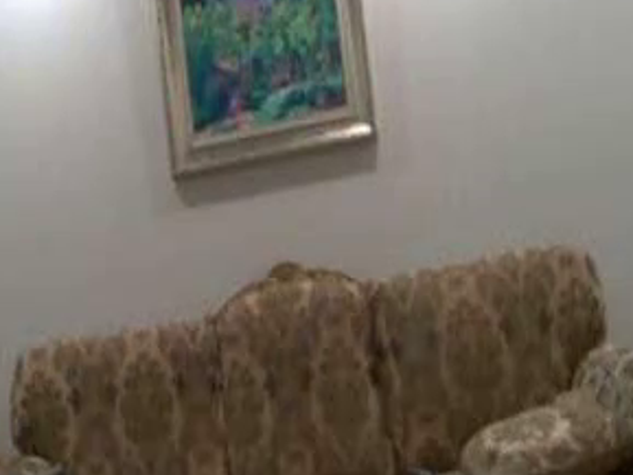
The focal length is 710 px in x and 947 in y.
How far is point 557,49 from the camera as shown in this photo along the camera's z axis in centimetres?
281.1

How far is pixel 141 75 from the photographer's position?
105.33 inches

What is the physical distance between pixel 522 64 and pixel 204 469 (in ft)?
5.29

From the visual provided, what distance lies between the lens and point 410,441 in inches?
90.77

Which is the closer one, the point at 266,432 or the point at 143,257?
the point at 266,432

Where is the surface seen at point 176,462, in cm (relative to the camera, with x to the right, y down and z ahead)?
(-45.5, 54.4, 224.4)

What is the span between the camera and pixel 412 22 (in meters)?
2.78

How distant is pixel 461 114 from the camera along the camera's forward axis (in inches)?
108.92

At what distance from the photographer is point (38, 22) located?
2.65 metres

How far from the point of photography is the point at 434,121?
2757 mm

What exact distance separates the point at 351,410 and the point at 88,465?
859mm

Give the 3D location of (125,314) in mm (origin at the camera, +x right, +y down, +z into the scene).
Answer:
(-719, 214, 2596)

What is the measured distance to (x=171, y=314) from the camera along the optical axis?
2.61 metres

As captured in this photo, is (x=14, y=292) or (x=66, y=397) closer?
(x=66, y=397)

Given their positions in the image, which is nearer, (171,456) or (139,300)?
(171,456)

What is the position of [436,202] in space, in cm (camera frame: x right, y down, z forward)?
(42.7, -9.7, 273.6)

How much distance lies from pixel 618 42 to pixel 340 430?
1519 mm

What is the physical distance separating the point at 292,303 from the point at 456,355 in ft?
1.76

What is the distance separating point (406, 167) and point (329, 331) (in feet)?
2.04

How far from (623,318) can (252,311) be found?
1.35m

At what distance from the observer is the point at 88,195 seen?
2620mm
